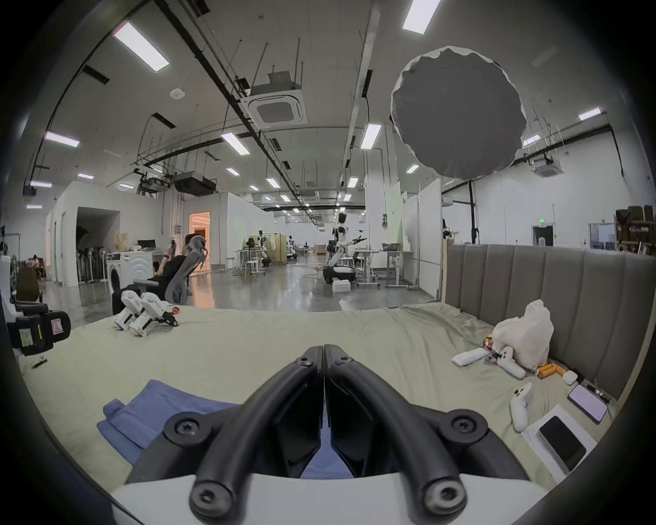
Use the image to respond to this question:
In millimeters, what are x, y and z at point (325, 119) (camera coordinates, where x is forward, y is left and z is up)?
(4937, 101, 4404)

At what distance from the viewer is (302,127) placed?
5.332m

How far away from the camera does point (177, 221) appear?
19.568ft

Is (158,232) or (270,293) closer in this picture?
(270,293)

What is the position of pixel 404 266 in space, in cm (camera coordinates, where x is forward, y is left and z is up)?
(412.4, -170.4, -7.8)

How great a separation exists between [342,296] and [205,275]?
466.5 centimetres

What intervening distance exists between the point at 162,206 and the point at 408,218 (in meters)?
8.261

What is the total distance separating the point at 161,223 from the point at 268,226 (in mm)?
4357

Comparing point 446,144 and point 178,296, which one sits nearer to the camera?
point 446,144

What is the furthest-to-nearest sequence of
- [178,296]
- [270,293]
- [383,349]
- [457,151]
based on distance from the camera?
[270,293]
[178,296]
[457,151]
[383,349]

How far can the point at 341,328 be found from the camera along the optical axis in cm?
79.8

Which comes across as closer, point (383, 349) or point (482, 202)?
point (383, 349)

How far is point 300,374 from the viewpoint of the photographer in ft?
0.244

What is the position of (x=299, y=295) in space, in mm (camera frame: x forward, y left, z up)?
(3366, 516, -579)

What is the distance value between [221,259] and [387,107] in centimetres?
716.7

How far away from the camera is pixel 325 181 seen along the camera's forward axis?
7.821 m

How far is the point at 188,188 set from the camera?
18.349 ft

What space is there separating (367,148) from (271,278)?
433.1 cm

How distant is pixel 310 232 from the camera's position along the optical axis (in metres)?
7.467

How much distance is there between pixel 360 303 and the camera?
9.324 ft

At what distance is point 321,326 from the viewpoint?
2.716ft

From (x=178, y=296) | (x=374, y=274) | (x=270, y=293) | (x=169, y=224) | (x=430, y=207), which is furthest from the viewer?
(x=169, y=224)

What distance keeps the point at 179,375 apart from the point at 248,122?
472.5 cm
